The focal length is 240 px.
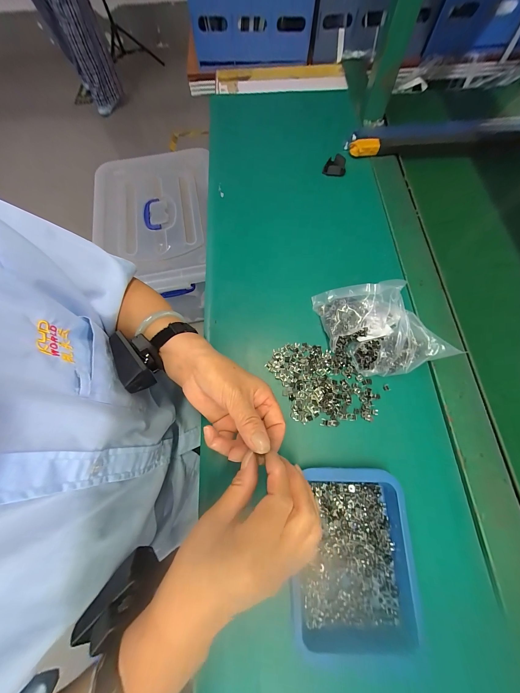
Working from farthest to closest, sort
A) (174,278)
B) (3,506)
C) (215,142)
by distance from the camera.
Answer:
(174,278), (215,142), (3,506)

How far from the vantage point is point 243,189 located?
0.778m

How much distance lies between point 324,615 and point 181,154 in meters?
1.353

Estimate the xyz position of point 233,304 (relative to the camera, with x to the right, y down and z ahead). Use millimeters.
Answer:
(-117, -187, 1062)

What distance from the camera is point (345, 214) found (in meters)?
0.544

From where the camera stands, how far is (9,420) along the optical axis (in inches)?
6.00

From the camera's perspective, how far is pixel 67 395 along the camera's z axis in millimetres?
190

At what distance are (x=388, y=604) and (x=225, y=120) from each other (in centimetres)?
91.9

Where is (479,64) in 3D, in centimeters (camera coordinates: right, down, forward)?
(53.5, -68.9, 58.2)

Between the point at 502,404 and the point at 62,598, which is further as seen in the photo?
the point at 502,404

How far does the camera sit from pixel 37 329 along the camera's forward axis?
194 millimetres

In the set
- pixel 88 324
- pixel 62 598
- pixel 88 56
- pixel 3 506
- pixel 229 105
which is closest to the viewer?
pixel 3 506

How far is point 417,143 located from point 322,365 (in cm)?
46.3

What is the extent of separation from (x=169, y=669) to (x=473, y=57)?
1.147m

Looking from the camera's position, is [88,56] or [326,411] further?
[88,56]

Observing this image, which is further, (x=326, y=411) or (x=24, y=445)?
(x=326, y=411)

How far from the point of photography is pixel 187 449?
1.237 ft

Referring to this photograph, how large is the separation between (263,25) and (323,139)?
24.3 cm

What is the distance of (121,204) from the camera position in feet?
3.023

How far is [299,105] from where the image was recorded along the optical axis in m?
0.551

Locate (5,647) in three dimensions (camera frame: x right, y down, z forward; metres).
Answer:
(-0.155, 0.183, 0.145)

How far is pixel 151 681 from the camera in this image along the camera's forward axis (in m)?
0.153

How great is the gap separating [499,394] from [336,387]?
0.227m
